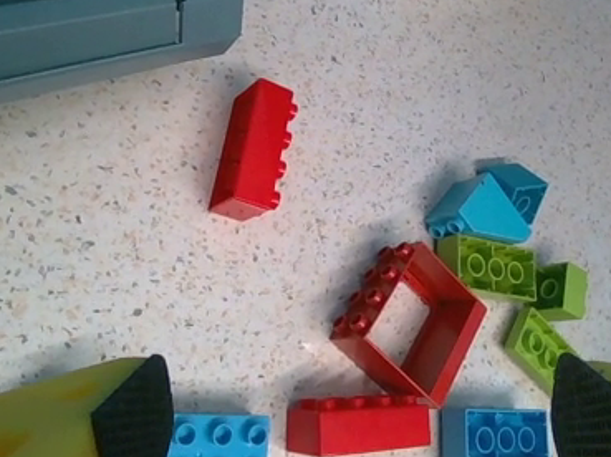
Input: If I poke the left side of the blue brick at x=216, y=456, as seen in the image, does it move closer to the red lego at x=441, y=346?
Output: yes
Input: If a horizontal line swept up the image from its bottom edge, which would it touch first, the red lego at x=441, y=346 or the blue brick at x=216, y=456?
Output: the blue brick
Input: Someone says the green brick at x=492, y=269 is farther from the camera than the blue brick at x=216, y=456. Are they right?
Output: yes
Input: Suppose the blue brick at x=216, y=456 is dragged straight away from the red lego at x=441, y=346. Which way does it move in the camera's view, right or left?
Output: left
Input: If a point cloud filter discards everything beyond a cutoff distance, which of the green brick at x=492, y=269 or the blue brick at x=216, y=456 could survive while the other is cut?
Output: the blue brick
Input: Scanning this photo from top to bottom, which of the blue brick at x=216, y=456 or the green brick at x=492, y=269 do you reach last?
Output: the blue brick
